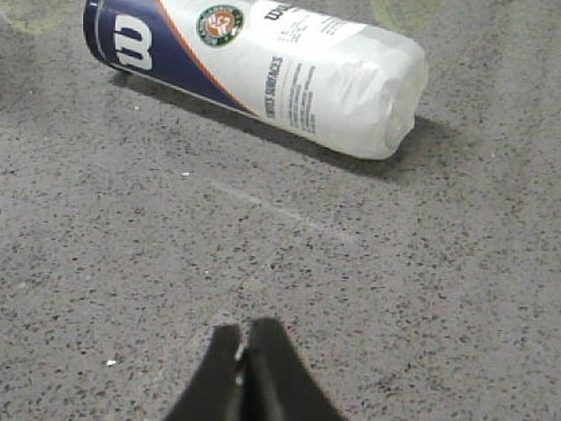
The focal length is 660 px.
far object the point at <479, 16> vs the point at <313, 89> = The point at <479, 16>.
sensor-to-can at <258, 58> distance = 375 millimetres.
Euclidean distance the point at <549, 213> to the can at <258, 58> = 183 millimetres.
